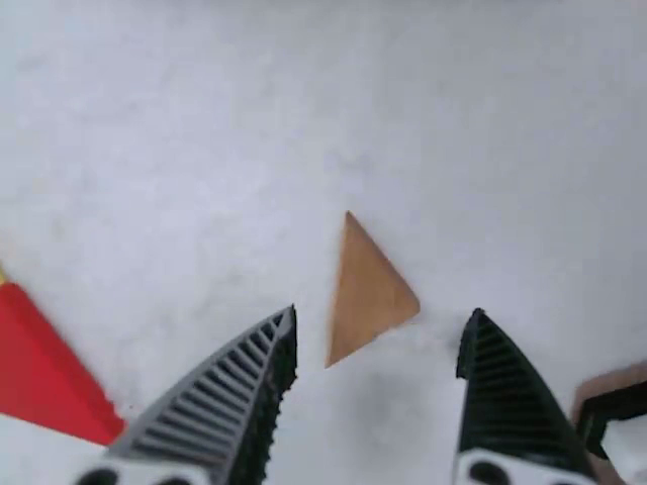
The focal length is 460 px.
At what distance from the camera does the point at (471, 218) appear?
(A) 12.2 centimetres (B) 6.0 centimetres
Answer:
A
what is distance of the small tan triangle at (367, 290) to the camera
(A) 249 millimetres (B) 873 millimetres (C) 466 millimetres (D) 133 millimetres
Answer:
D
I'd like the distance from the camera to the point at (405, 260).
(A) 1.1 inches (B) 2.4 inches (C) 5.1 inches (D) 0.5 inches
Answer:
C
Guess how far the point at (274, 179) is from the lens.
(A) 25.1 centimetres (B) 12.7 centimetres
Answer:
B
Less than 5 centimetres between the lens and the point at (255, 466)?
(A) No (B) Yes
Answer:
A
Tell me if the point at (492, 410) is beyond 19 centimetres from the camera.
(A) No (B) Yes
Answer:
A
